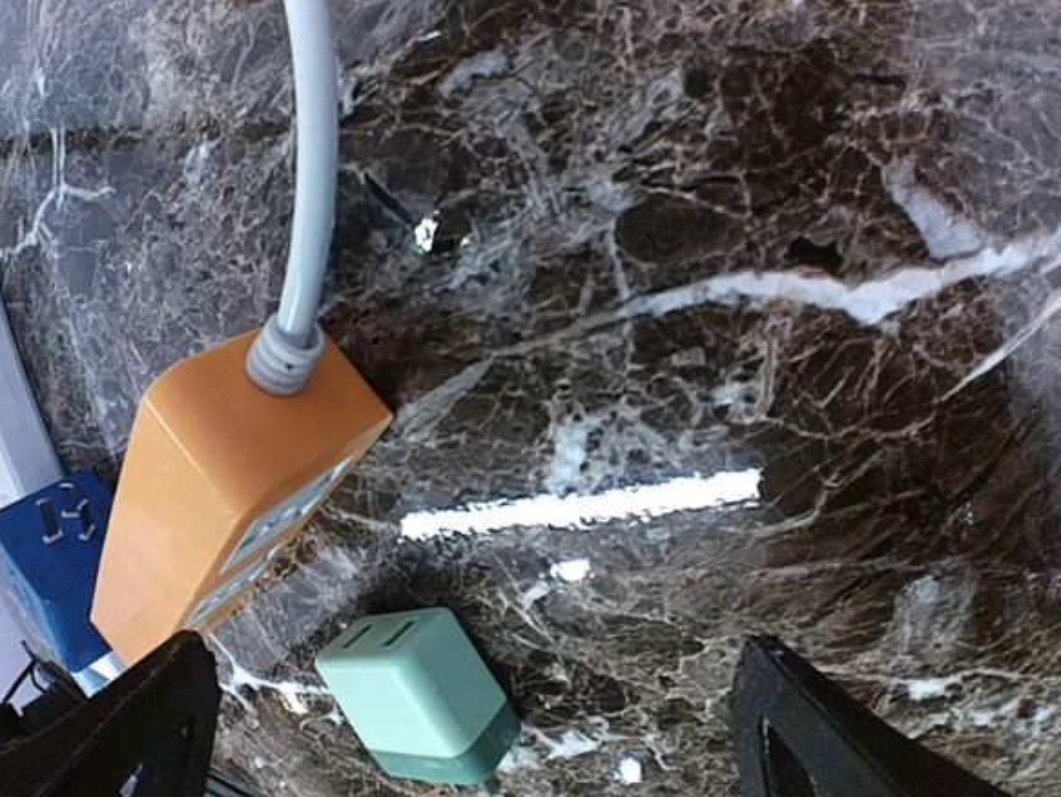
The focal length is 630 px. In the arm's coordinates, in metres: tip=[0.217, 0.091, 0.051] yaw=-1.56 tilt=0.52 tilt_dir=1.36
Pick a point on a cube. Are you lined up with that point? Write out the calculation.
Cube: pixel (409, 679)
Going straight down, the gripper lands at: (576, 545)
Gap right in the image ≈ -0.030 m
Gap up in the image ≈ -0.036 m
Image right, in the arm's axes = (cos(yaw), sin(yaw)) = (cos(-1.56), sin(-1.56)) = (0.011, -1.000)
Image up, in the arm's axes = (-sin(yaw), cos(yaw)) = (1.000, 0.011)
Move = gap right × image right + gap up × image up = -0.030 × (0.011, -1.000) + (-0.036) × (1.000, 0.011) = (-0.036, 0.030) m
Goal = tip + move = (0.217, 0.091) + (-0.036, 0.030) = (0.181, 0.121) m
Distance to move = √((-0.036)² + 0.030²) = 0.047 m
Lined up (within 0.02 m)? 0.047 ≥ 0.02, so no
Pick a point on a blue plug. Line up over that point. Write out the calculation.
Blue plug: pixel (51, 531)
Going straight down, the gripper lands at: (576, 545)
Gap right in the image ≈ -0.215 m
Gap up in the image ≈ -0.059 m, ignoring height (the point only appears above the landing spot because of the viewpoint)
Image right, in the arm's axes = (cos(yaw), sin(yaw)) = (cos(-1.56), sin(-1.56)) = (0.011, -1.000)
Image up, in the arm's axes = (-sin(yaw), cos(yaw)) = (1.000, 0.011)
Move = gap right × image right + gap up × image up = -0.215 × (0.011, -1.000) + (-0.059) × (1.000, 0.011) = (-0.061, 0.214) m
Goal = tip + move = (0.217, 0.091) + (-0.061, 0.214) = (0.156, 0.305) m
Distance to move = √((-0.061)² + 0.214²) = 0.223 m
Lined up already (within 0.02 m)? 0.223 ≥ 0.02, so no
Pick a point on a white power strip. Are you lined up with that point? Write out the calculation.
White power strip: pixel (8, 433)
Going straight down, the gripper lands at: (576, 545)
Gap right in the image ≈ -0.289 m
Gap up in the image ≈ -0.037 m, ignoring height (the point only appears above the landing spot because of the viewpoint)
Image right, in the arm's axes = (cos(yaw), sin(yaw)) = (cos(-1.56), sin(-1.56)) = (0.011, -1.000)
Image up, in the arm's axes = (-sin(yaw), cos(yaw)) = (1.000, 0.011)
Move = gap right × image right + gap up × image up = -0.289 × (0.011, -1.000) + (-0.037) × (1.000, 0.011) = (-0.040, 0.289) m
Goal = tip + move = (0.217, 0.091) + (-0.040, 0.289) = (0.177, 0.380) m
Distance to move = √((-0.040)² + 0.289²) = 0.292 m
Lined up (within 0.02 m)? 0.292 ≥ 0.02, so no
